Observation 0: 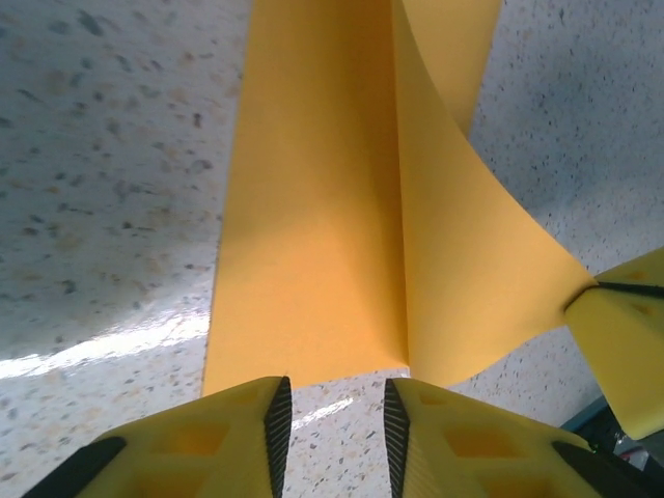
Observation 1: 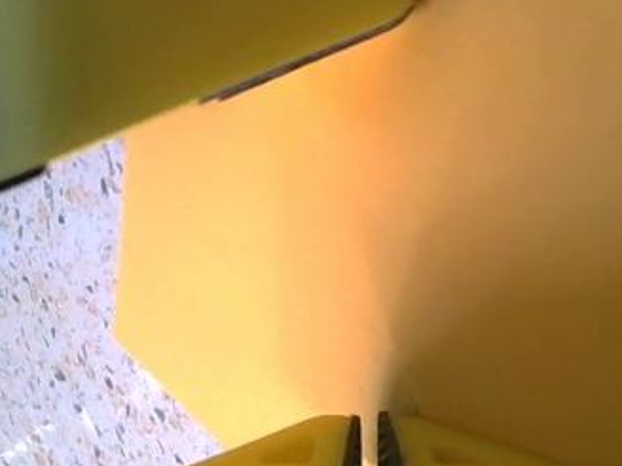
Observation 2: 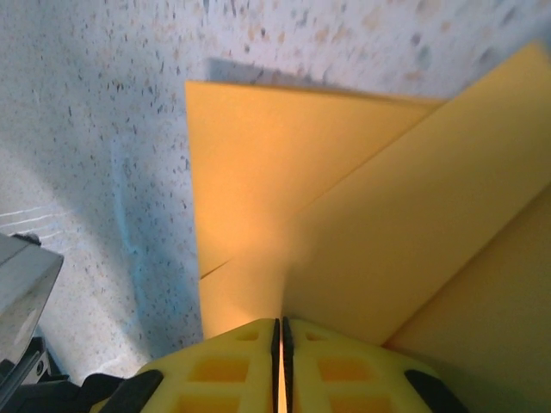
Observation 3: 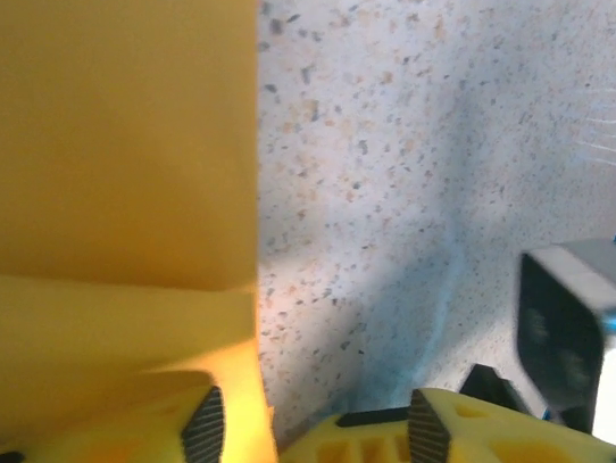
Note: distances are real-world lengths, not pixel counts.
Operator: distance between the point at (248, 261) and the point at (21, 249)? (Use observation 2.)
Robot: Estimated: 6.5 cm.
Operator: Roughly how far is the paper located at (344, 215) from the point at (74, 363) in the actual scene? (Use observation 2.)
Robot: roughly 36.5 cm
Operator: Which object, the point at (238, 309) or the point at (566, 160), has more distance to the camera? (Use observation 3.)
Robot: The more distant is the point at (566, 160).
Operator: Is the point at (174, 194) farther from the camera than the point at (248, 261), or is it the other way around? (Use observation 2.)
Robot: The point at (174, 194).
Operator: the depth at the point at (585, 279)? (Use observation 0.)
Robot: Estimated at 11.9 cm.
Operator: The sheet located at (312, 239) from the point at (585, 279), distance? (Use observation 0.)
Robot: I'd say 8.5 cm.
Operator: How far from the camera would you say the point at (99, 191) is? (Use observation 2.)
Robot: The depth is 17.3 cm.
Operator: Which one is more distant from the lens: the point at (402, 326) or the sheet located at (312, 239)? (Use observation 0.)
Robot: The point at (402, 326) is more distant.
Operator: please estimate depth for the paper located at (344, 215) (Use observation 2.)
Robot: 7.0 cm or so.
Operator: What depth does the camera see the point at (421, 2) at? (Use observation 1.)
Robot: It's roughly 7.5 cm from the lens.
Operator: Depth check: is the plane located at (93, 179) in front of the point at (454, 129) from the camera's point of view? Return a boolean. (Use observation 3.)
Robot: true
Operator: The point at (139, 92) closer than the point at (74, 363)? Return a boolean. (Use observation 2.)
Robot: true
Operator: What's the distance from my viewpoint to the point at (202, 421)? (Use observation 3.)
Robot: I'd say 8.1 cm.
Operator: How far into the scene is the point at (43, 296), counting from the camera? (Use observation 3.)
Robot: Estimated at 6.6 cm.
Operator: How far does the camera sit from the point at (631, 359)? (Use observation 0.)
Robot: Somewhere near 11.1 cm.
